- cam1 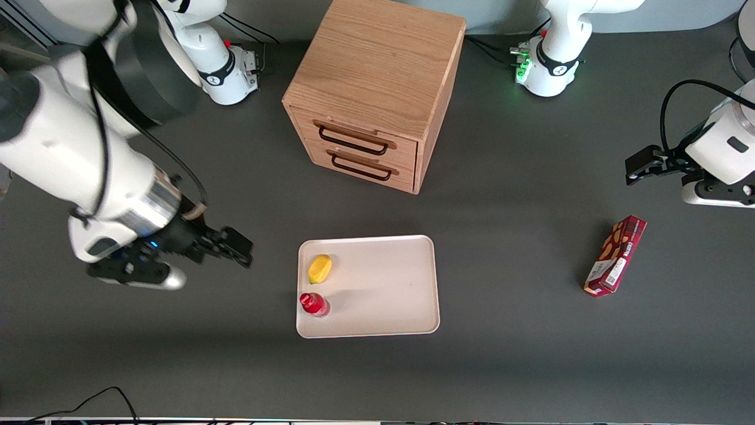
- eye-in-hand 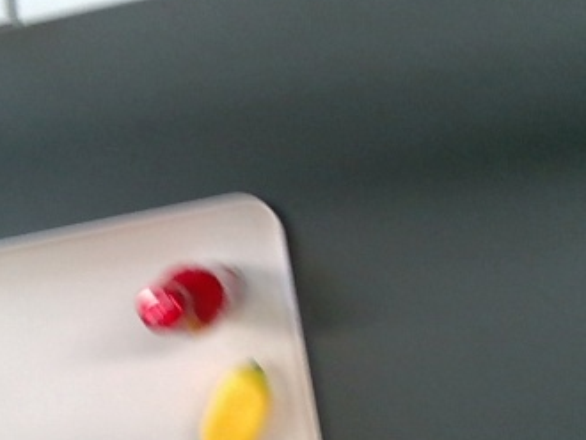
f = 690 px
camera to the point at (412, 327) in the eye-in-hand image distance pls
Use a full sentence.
The image puts the point at (412, 327) in the eye-in-hand image at a depth of 57.2 cm.
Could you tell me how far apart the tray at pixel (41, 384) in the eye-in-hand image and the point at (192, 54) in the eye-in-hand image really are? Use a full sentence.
The actual distance between the tray at pixel (41, 384) in the eye-in-hand image and the point at (192, 54) in the eye-in-hand image is close to 32.2 cm.
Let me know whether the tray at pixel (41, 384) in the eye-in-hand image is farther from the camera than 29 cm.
Yep.
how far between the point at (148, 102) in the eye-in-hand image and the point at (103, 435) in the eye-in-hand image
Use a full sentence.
The distance separating the point at (148, 102) in the eye-in-hand image and the point at (103, 435) in the eye-in-hand image is roughly 29.7 cm.
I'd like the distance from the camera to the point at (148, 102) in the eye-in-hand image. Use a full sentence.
The point at (148, 102) in the eye-in-hand image has a depth from the camera of 59.7 cm.
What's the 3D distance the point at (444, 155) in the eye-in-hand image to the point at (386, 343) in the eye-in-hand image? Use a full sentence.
Measured in 3D, the distance from the point at (444, 155) in the eye-in-hand image to the point at (386, 343) in the eye-in-hand image is 16.2 cm.
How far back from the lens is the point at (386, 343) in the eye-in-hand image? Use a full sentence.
Along the camera's viewing axis, the point at (386, 343) in the eye-in-hand image is 57.3 cm out.
